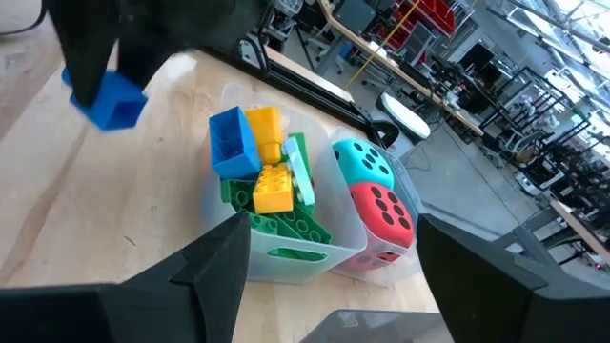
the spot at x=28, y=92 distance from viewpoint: 27.1 centimetres.
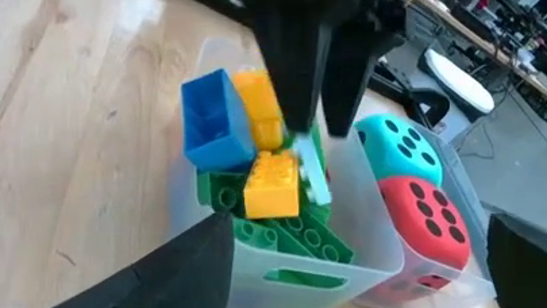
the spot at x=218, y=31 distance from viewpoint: 52.1 centimetres.
